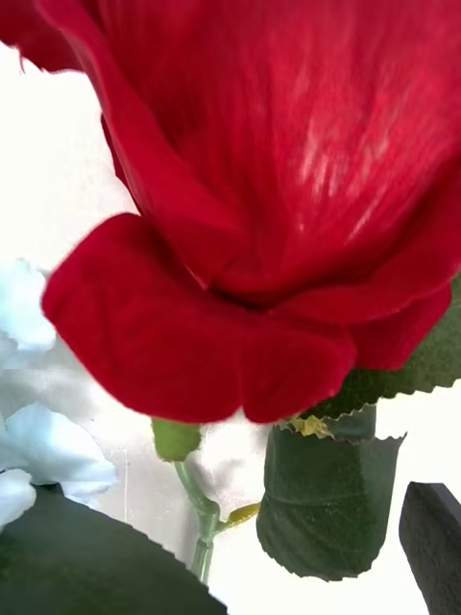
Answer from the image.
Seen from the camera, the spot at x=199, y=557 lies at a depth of 124 millimeters.
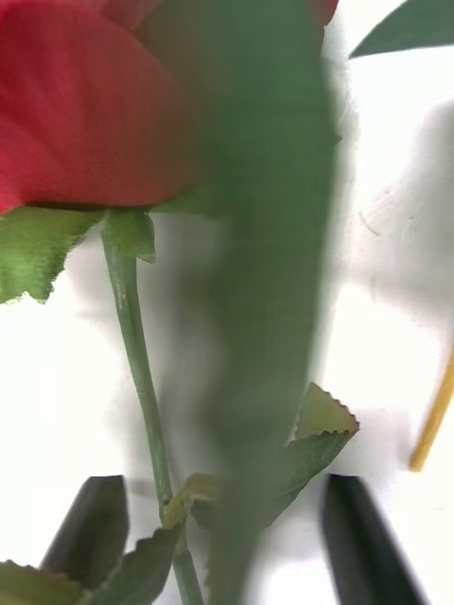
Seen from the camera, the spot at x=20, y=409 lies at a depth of 116 millimeters.
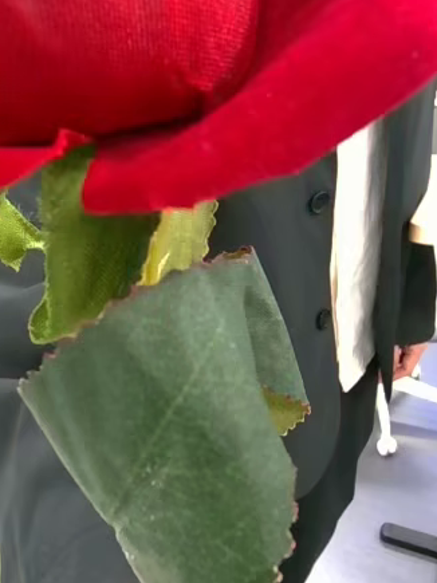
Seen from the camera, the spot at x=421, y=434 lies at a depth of 2030 millimeters.
